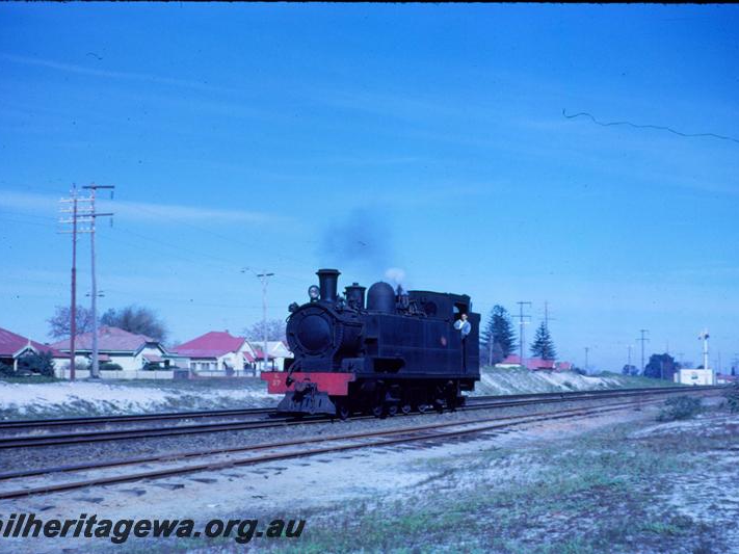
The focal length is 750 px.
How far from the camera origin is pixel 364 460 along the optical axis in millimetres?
13978

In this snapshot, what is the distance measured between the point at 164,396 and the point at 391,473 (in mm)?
21661

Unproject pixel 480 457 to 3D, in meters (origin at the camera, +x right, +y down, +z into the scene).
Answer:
(2.13, 3.47, 14.31)

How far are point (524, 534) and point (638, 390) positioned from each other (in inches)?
2025

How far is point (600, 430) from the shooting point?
68.5ft

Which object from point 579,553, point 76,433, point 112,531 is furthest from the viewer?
point 76,433

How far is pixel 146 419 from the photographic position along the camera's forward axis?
66.6 ft

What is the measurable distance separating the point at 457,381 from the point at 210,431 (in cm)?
1217

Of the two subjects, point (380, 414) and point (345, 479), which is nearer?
point (345, 479)

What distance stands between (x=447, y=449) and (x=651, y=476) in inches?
228

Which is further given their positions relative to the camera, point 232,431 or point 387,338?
point 387,338

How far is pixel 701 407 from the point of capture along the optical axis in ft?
88.6

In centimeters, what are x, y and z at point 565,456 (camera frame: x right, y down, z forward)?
(364, 333, 1379)

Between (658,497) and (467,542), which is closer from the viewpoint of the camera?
(467,542)

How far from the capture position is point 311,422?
19.9 m

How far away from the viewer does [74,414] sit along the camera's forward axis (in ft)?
87.0

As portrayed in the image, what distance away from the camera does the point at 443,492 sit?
10.5 metres

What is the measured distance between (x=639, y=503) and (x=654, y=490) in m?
1.07

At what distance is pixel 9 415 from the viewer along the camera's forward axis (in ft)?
82.8

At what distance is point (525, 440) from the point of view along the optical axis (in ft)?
60.2

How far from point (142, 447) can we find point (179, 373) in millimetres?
52897

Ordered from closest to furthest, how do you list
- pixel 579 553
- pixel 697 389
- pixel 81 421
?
pixel 579 553, pixel 81 421, pixel 697 389

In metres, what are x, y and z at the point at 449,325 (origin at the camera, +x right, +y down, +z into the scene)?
(2.80, 1.71, 26.07)
